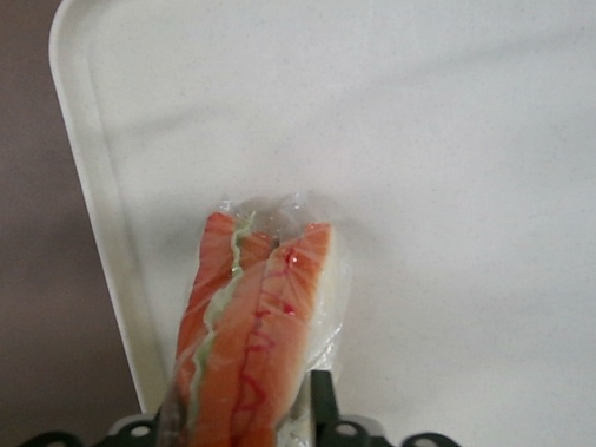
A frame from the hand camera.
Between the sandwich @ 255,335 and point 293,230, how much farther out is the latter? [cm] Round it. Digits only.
6
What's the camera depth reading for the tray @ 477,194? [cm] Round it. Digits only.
20
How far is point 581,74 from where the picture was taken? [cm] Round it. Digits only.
19
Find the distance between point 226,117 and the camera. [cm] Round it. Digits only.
20
